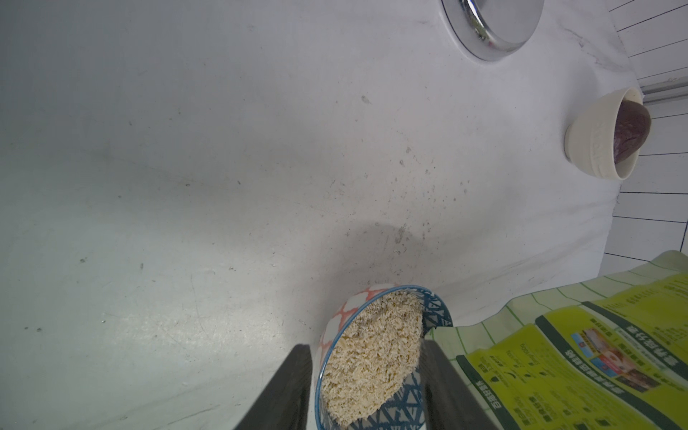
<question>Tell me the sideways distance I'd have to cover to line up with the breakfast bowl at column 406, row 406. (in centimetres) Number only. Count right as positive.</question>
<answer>4.0</answer>
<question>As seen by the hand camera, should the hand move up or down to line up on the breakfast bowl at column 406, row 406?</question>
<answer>down</answer>
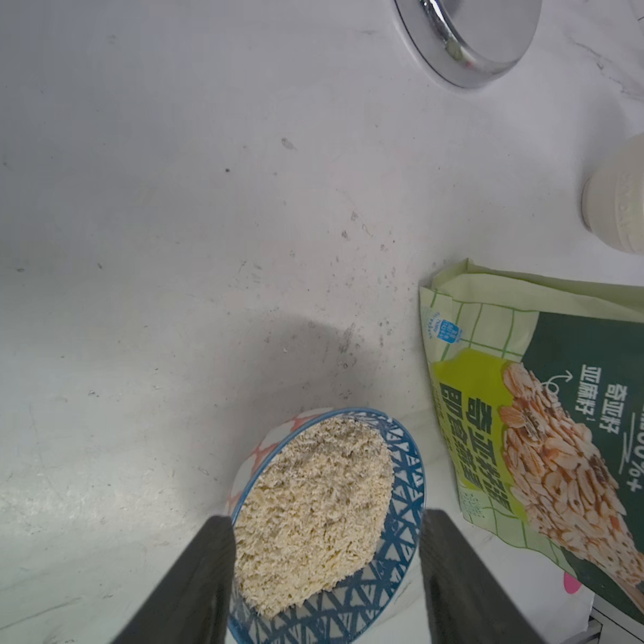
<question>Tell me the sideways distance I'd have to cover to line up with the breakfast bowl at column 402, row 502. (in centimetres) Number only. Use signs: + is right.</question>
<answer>5.2</answer>
